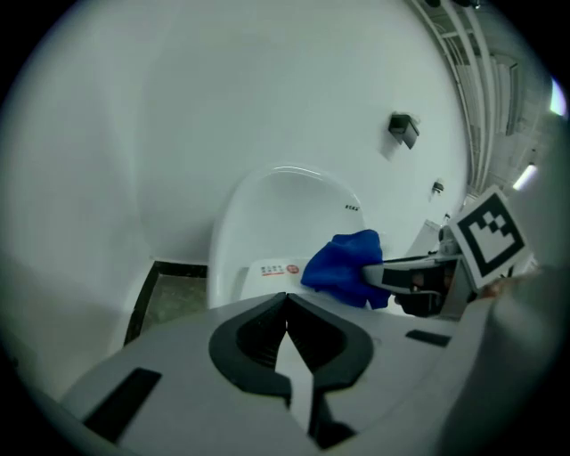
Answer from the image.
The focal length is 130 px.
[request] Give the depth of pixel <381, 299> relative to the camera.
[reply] About 15.0 cm
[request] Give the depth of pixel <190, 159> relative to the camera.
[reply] About 37.2 cm
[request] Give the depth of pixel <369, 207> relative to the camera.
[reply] About 75.4 cm
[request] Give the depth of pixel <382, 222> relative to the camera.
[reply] About 88.2 cm
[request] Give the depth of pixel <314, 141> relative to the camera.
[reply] About 46.8 cm
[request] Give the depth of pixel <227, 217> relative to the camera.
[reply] About 18.6 cm
